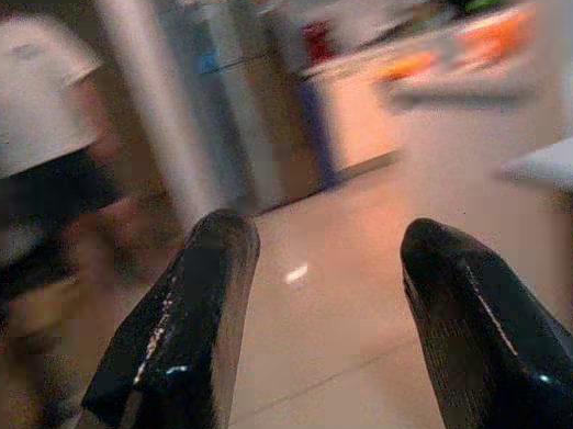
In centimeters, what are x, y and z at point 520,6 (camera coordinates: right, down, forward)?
(38.8, -34.5, 72.0)

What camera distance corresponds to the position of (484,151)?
867 millimetres

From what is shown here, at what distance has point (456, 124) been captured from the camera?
90.8 centimetres

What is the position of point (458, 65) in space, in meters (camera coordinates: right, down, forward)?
(0.371, -0.322, 0.948)

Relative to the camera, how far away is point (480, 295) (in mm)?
68

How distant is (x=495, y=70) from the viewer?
2.661 ft

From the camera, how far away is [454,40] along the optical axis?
38.14 inches

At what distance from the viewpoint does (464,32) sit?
0.966 meters

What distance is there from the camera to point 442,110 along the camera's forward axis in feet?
3.047

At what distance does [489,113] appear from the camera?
32.76 inches

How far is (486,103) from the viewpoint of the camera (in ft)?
2.716

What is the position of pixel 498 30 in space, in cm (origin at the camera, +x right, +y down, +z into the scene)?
(42.4, -36.8, 87.2)
